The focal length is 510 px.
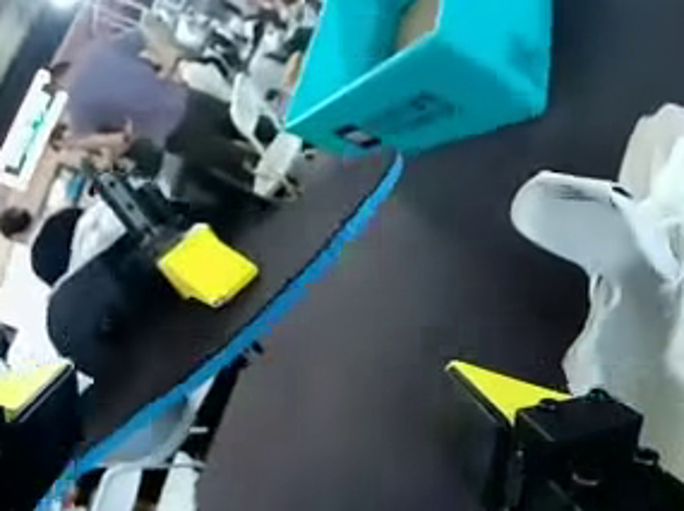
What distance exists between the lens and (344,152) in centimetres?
70.9

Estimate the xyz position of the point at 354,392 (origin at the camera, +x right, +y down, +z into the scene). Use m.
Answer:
(0.017, 0.160, 0.579)

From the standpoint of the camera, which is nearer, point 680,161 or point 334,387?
point 680,161

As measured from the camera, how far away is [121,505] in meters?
1.586

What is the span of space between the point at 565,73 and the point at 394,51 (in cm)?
40.9

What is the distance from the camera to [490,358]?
418 millimetres

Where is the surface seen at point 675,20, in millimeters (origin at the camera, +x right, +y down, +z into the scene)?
(283, -174, 315)

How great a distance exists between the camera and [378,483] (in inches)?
18.74

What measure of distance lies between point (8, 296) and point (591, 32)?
6.591 metres

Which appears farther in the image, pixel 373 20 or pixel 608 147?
pixel 373 20

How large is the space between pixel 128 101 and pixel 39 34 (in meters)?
4.079

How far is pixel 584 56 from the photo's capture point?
0.411m

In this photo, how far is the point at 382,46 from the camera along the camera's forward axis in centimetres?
78.5

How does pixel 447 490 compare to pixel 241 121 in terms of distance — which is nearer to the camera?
pixel 447 490

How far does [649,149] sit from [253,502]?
665mm

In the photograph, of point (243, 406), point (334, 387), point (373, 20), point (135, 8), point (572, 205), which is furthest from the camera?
point (135, 8)

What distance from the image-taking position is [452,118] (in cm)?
51.5

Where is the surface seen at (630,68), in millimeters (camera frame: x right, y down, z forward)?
(251, -145, 358)

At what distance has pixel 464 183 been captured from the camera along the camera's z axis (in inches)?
20.96

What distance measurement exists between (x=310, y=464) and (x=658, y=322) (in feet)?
1.598

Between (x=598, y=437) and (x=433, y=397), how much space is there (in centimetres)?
40.6

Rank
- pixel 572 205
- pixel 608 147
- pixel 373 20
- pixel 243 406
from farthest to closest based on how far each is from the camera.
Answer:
pixel 243 406, pixel 373 20, pixel 608 147, pixel 572 205

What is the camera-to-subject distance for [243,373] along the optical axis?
0.897 metres
